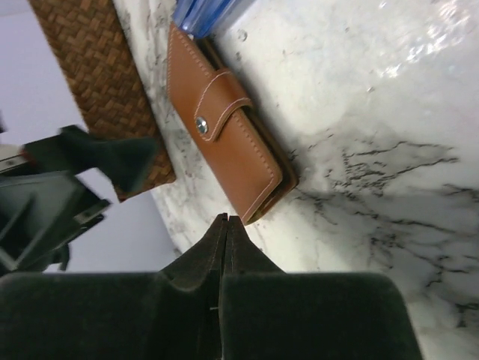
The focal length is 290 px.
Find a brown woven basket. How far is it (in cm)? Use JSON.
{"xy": [82, 29], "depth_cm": 31.4}
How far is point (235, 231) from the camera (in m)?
0.117
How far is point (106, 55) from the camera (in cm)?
32.9
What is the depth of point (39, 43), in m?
0.765
